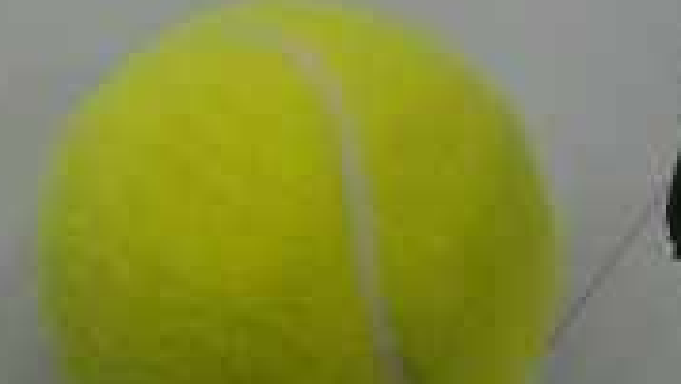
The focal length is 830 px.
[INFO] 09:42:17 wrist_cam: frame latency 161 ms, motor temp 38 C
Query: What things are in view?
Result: A tennis ball, a thin dark line, and a dark object at the right edge.
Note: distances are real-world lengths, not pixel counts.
Query: Between pixel <572, 112> and pixel <332, 325>, how far is it?
Result: 0.093 m.
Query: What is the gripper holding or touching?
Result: Nothing that can be seen; no gripper is visible.
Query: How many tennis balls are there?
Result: There is one tennis ball.
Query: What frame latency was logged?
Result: The logged frame latency was 161 ms.
Query: How far do you reckon pixel <127, 211> is from the ball at <302, 260>?
Result: 0.019 m.
Query: hey which is further back, pixel <603, 142> or pixel <127, 211>
Result: Pixel <603, 142>.
